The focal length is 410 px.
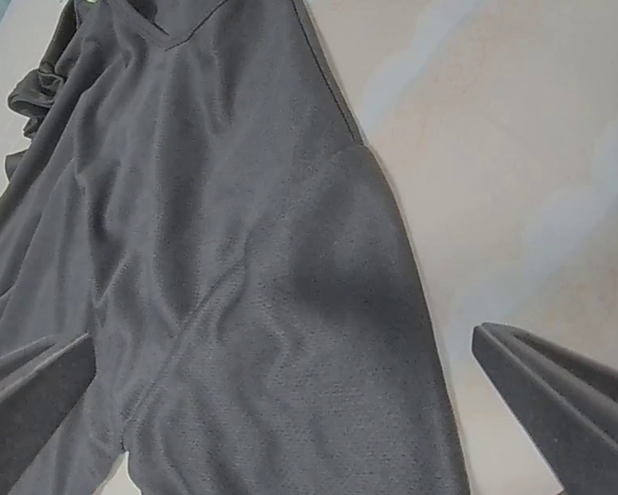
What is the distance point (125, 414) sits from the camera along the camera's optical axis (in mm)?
205

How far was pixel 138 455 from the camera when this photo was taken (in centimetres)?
18.7

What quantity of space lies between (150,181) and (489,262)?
16.5 cm

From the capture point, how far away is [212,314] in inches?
6.87

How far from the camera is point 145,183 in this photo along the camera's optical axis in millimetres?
230

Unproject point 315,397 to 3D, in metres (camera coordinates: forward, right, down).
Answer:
(0.145, 0.003, 0.052)

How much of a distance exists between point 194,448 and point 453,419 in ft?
0.342

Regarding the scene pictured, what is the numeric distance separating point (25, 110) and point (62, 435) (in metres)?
0.293

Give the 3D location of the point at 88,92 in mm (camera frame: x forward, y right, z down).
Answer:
(282, -174, -114)

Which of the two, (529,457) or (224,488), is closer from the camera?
(529,457)

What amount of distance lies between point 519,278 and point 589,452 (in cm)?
6.0

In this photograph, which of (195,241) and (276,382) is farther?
(195,241)

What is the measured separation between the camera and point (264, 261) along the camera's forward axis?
0.159 m

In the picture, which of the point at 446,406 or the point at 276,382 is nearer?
the point at 446,406

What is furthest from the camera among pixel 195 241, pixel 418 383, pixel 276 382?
pixel 195 241

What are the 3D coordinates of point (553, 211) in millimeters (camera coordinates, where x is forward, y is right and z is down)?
(110, 69, -7)

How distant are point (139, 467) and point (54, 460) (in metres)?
0.118

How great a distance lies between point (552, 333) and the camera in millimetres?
109

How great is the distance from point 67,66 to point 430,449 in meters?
0.399

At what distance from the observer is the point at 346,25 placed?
0.526ft

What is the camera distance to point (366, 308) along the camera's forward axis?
135 millimetres

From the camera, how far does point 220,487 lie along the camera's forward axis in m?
0.159

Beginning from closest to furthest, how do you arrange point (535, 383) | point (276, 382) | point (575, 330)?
point (535, 383) → point (575, 330) → point (276, 382)
